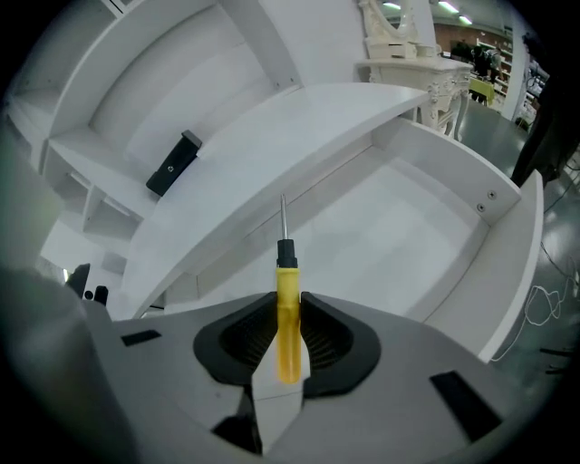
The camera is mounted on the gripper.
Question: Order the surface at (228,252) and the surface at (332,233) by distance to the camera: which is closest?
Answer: the surface at (332,233)

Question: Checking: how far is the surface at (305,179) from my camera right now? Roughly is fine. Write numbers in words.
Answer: ten inches

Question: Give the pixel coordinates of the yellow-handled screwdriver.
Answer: (287,309)

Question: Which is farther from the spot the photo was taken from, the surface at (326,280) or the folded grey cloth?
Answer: no folded grey cloth visible

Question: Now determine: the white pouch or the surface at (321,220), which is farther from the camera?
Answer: not in this picture

